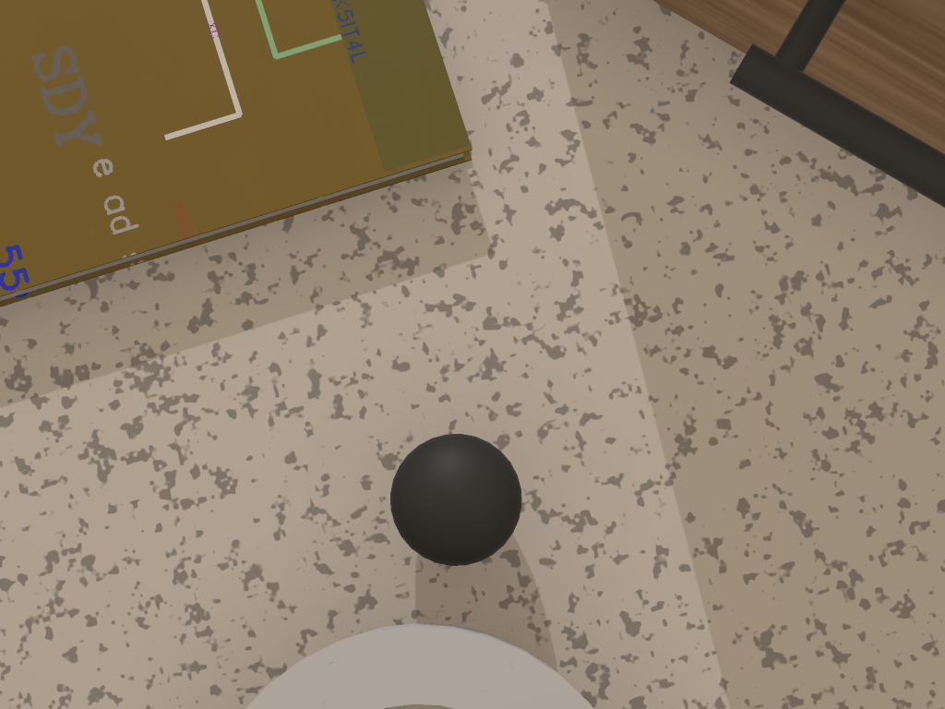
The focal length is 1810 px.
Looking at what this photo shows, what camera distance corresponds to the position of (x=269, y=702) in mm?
455

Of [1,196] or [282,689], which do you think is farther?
[1,196]

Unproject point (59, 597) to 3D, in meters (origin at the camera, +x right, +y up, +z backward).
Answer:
(-0.116, -0.068, -0.505)

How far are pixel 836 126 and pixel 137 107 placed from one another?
0.653ft

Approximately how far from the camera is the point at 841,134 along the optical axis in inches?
16.93

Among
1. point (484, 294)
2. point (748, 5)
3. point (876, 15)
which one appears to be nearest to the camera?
point (876, 15)

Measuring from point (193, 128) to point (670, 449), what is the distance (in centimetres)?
16.2

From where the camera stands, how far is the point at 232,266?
51.8 centimetres

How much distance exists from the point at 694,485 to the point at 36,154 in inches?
8.17

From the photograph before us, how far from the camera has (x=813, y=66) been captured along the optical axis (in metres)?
0.498

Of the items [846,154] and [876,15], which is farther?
[846,154]

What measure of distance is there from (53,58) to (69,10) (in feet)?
0.048

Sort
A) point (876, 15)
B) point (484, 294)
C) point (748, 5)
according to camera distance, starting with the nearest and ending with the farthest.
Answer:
point (876, 15) → point (748, 5) → point (484, 294)

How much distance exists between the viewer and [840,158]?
0.523m

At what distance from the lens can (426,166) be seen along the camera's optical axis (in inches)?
20.43

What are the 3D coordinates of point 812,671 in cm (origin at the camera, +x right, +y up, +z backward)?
(9.5, -8.8, -50.4)

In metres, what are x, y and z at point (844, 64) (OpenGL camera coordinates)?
(0.100, 0.078, -0.485)

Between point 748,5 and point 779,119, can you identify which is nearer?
point 748,5

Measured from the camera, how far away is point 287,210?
1.700 ft

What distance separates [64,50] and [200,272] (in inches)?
2.90

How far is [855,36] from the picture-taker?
1.522 ft

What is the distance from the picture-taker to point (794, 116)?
43.3 centimetres

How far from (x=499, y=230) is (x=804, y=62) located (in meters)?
0.117
